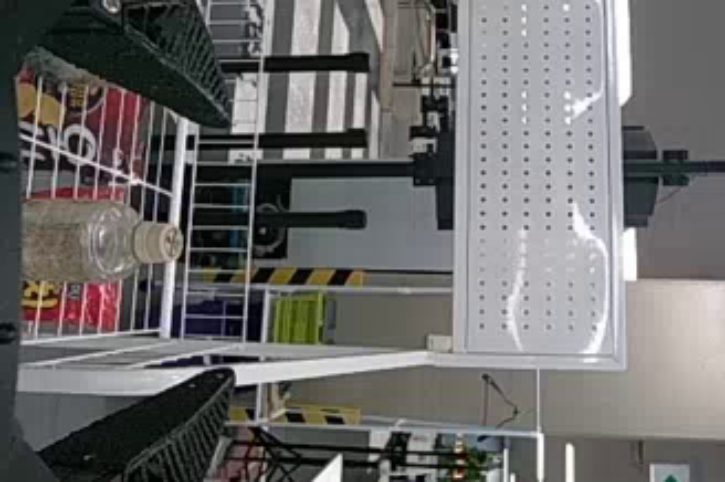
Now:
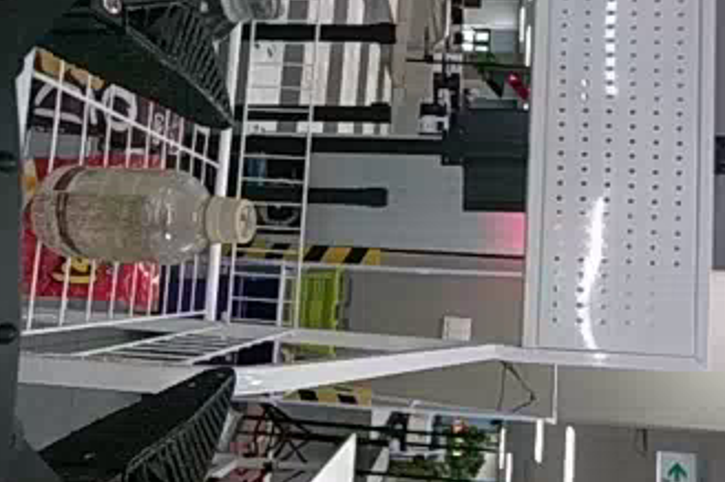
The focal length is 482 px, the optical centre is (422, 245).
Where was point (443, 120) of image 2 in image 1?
[431, 142]
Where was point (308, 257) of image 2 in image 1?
[293, 280]
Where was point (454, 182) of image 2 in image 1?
[427, 202]
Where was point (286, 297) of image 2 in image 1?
[270, 320]
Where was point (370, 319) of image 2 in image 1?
[355, 340]
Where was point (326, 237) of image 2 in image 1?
[310, 260]
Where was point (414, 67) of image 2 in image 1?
[402, 91]
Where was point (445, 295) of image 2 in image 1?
[429, 313]
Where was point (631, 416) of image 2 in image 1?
[616, 428]
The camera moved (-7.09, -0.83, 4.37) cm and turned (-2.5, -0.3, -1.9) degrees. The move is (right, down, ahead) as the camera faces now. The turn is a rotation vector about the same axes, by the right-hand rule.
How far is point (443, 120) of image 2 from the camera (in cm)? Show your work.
Same point in image 1: (431, 142)
Lens distortion: small
Without the rotation = (431, 142) rotated by (2.5, 0.3, 1.9) degrees = (437, 120)
Parallax in x = 437 - 443 = -6 px, too small to triangulate
Estimated depth: about 879.3 cm
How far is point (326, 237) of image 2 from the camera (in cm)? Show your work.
Same point in image 1: (310, 260)
Lens distortion: small
Without the rotation = (310, 260) rotated by (2.5, 0.3, 1.9) degrees = (313, 235)
Parallax in x = 313 - 326 = -13 px
Pixels from centre = 313 - 422 = -109 px
Depth = (focal length * move right - pixels from centre * move ahead) / parallax = (482 * (-7.09) - (-109) * 4.37) / (-13) = (-3417.38 - (-476.33)) / (-13) = -2941.05 / (-13) = 226.2 cm
